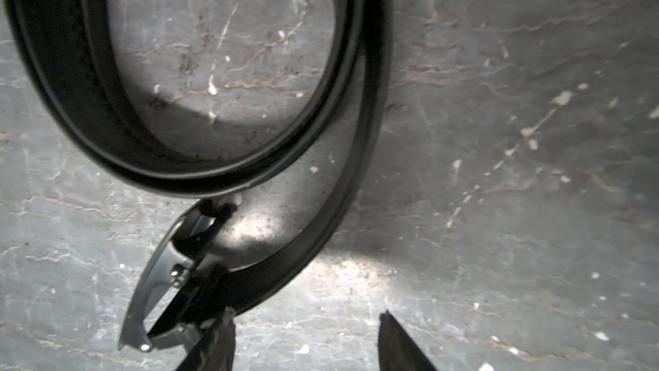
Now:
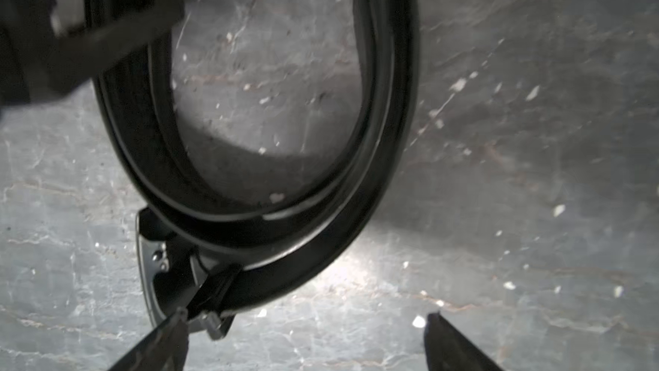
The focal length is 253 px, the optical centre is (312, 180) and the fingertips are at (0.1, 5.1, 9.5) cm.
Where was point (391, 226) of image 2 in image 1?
[462, 262]
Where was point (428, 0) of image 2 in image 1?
out of view
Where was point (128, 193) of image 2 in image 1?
[158, 211]
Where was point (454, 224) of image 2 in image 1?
[541, 263]
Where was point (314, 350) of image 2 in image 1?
out of view
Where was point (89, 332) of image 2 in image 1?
[111, 358]
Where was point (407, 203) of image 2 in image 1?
[484, 236]
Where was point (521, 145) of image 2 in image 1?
[636, 174]
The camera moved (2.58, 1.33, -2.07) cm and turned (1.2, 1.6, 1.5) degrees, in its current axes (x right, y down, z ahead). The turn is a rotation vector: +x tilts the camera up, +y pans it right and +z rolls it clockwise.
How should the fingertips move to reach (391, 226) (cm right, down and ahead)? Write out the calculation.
Match in image 1: (462, 262)
Lens distortion: small
With the camera's turn undone = (462, 262) rotated by (-1.2, -1.6, -1.5) degrees = (456, 263)
Parallax in x = 456 - 391 = 65 px
Pixels from centre = 456 - 312 = 144 px
Depth = (focal length * move right - pixels from centre * move ahead) / parallax = (253 * 2.58 - 144 * (-2.07)) / 65 = (652.74 - (-298.08)) / 65 = 950.82 / 65 = 14.6 cm
Right of the camera ~ 4.6 cm
Down from the camera ~ 2.5 cm
From the fingertips = (right, down, depth) - fingertips = (4.6, 2.5, 14.6) - (0.1, 5.1, 9.5) = (4.5, -2.6, 5.1) cm
Between the fingers? no
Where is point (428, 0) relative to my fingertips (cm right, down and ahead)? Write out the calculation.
Match in image 1: out of view, so can't triangulate
Depth by eye ~ 12.5 cm
Right of the camera ~ 5.8 cm
Down from the camera ~ -8.3 cm
From the fingertips = (right, down, depth) - fingertips = (5.8, -8.3, 12.5) - (0.1, 5.1, 9.5) = (5.7, -13.4, 3.0) cm
Between the fingers? no
